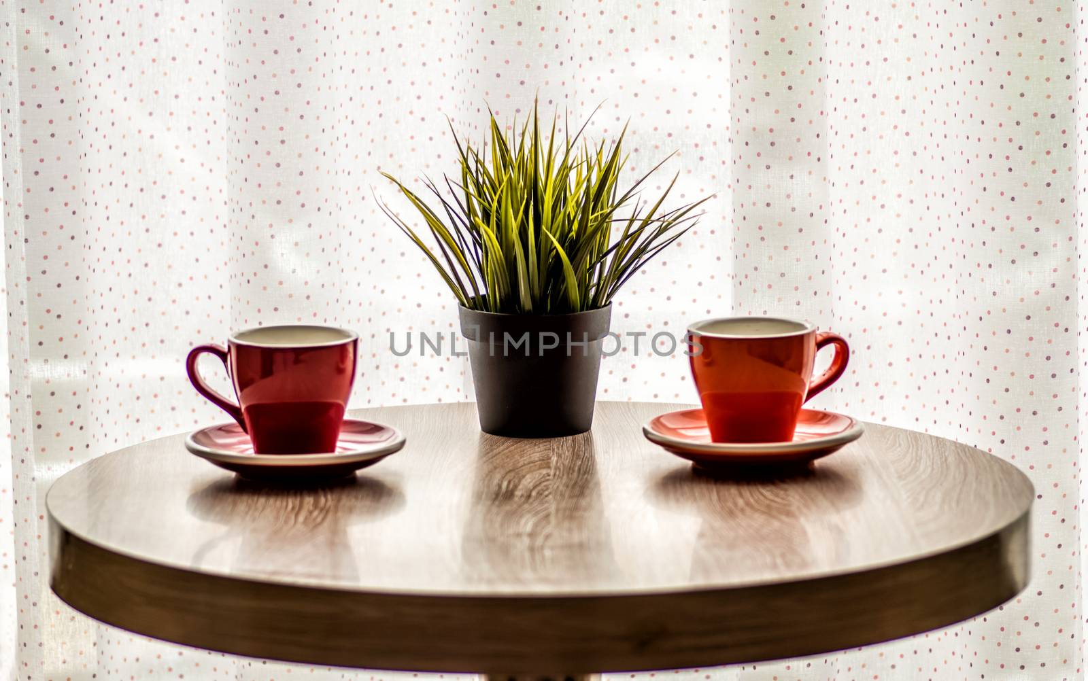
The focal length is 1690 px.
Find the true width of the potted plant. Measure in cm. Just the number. 23
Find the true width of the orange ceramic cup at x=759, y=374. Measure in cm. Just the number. 10
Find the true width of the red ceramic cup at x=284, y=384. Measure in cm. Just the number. 11
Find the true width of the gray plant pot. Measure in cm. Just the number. 9
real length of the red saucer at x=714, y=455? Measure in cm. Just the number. 14
